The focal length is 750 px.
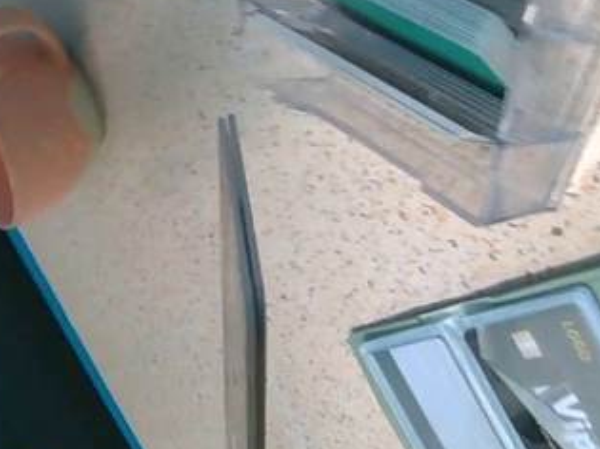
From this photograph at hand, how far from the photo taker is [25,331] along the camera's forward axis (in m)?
0.77

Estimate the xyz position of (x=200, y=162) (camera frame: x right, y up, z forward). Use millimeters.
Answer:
(-54, 33, 406)

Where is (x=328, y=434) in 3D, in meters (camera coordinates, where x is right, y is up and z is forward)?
(0.017, -0.123, 0.430)

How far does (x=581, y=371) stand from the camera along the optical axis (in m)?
0.26

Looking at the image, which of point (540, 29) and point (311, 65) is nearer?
point (540, 29)

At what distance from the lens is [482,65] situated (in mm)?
188

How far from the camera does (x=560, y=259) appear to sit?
0.857 ft

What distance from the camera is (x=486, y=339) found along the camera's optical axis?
288 mm

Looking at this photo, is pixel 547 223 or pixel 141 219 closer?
pixel 547 223

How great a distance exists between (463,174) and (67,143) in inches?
10.53

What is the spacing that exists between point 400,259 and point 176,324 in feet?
0.82

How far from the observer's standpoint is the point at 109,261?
0.57 metres

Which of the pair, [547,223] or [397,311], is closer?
[547,223]

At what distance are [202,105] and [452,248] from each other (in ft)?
0.51

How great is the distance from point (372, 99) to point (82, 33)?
234 mm

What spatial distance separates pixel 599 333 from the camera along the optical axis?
0.827ft

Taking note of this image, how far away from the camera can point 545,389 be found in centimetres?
27.7

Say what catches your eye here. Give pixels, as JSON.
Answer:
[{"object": "clear plastic box", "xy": [475, 151]}]
